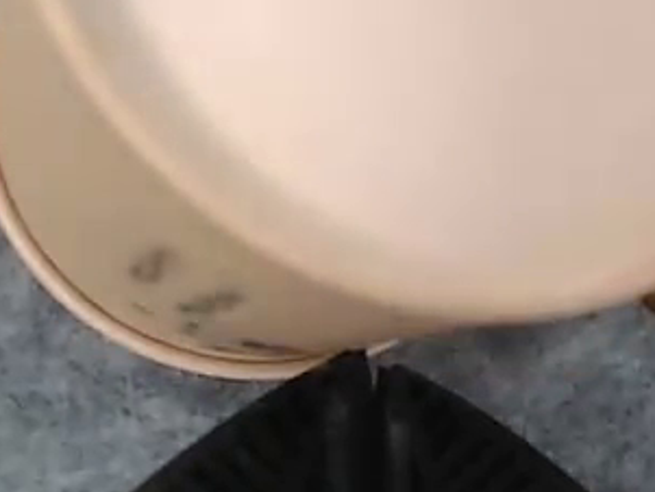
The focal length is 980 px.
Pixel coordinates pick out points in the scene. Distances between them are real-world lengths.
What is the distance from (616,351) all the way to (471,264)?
0.299 feet

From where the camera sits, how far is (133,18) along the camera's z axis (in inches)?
2.47

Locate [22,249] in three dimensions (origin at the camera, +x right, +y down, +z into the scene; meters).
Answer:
(-0.038, 0.000, 0.129)

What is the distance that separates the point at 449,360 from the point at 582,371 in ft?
0.071

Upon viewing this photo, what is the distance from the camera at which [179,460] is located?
109 millimetres

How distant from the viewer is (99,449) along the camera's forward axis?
5.27 inches

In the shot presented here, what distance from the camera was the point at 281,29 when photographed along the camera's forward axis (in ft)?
0.211

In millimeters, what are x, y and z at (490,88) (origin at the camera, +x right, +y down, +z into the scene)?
(11, -11, 67)

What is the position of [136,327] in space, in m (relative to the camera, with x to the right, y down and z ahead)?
(-0.024, 0.010, 0.127)

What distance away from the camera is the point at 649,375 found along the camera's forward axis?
0.494 ft

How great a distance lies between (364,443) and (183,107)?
2.65 inches

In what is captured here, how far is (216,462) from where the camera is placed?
109 mm

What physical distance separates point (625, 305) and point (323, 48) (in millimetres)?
100

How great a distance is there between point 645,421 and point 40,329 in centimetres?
9.0

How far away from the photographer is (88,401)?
0.134 metres

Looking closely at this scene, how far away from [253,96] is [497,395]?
0.093 m

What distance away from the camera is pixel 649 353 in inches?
5.92

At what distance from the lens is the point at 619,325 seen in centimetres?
14.9
